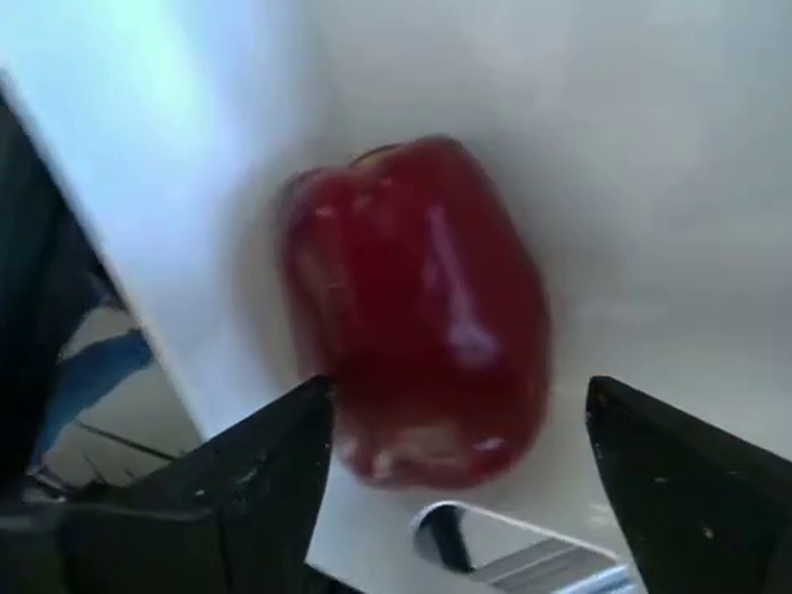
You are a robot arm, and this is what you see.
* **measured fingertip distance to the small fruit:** 18 mm.
